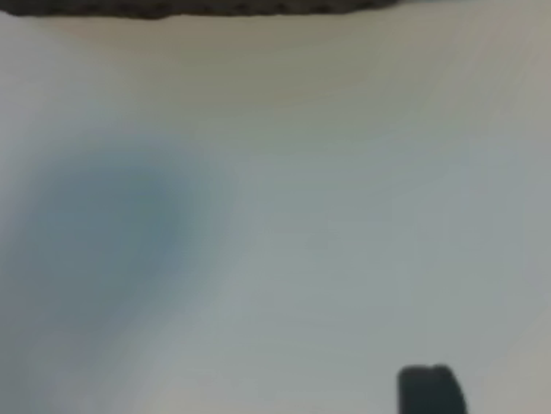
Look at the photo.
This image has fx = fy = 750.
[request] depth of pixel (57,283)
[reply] 37.9 centimetres
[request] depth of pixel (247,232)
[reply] 36.1 centimetres
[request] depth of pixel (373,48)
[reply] 36.9 centimetres
